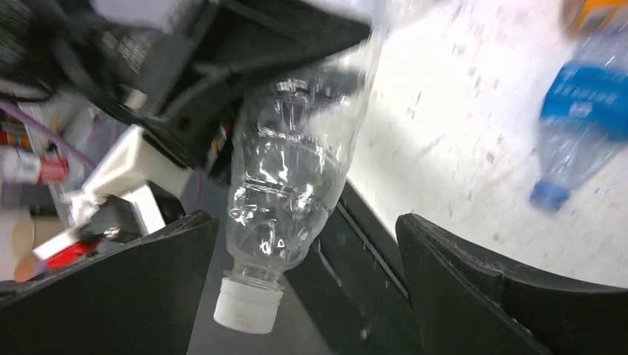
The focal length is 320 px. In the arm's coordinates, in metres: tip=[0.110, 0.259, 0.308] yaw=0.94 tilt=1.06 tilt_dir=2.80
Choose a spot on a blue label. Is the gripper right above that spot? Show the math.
Blue label: pixel (587, 94)
Going straight down, the gripper lands at: (415, 215)
Error right in the image ≈ 0.182 m
Error up in the image ≈ 0.123 m
Image right, in the arm's axes = (cos(yaw), sin(yaw)) = (cos(0.94), sin(0.94)) = (0.590, 0.808)
Image up, in the arm's axes = (-sin(yaw), cos(yaw)) = (-0.808, 0.590)
Move = error right × image right + error up × image up = 0.182 × (0.590, 0.808) + 0.123 × (-0.808, 0.590) = (0.008, 0.220) m
Target = tip + move = (0.110, 0.259) + (0.008, 0.220) = (0.118, 0.479) m
Distance to move = √(0.008² + 0.220²) = 0.220 m
Lined up (within 0.02 m)? 0.220 ≥ 0.02, so no
